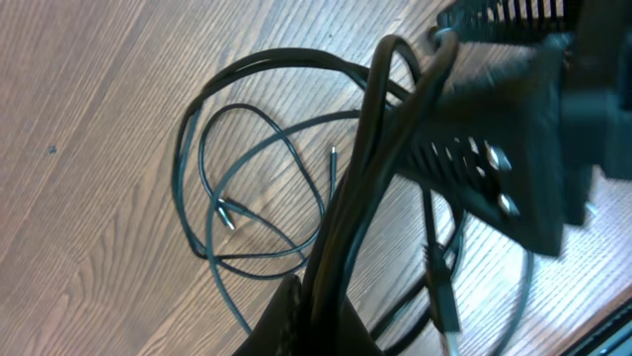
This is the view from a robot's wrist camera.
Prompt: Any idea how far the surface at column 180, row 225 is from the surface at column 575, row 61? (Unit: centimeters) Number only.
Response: 38.1

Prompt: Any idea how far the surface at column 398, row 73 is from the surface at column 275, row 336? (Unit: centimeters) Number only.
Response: 29.9

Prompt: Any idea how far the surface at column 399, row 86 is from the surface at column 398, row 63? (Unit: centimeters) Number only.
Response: 2.2

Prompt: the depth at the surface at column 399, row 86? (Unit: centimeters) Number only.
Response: 31.5

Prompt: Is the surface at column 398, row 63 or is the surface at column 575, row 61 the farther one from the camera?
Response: surface at column 398, row 63

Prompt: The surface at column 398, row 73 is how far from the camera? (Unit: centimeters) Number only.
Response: 31.4

